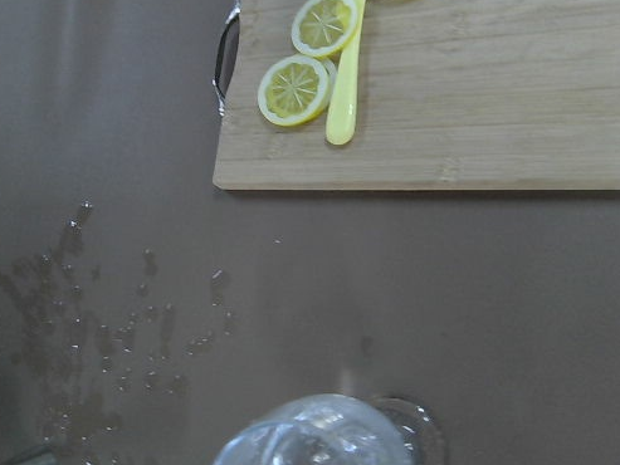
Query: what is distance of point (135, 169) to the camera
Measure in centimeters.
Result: 51.8 cm
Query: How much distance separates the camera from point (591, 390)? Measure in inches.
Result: 14.1 in
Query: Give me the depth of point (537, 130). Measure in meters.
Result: 0.390 m
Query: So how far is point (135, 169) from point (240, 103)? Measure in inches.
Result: 4.8 in
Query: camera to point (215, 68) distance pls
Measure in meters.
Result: 0.508 m
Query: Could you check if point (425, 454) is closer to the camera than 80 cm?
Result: yes
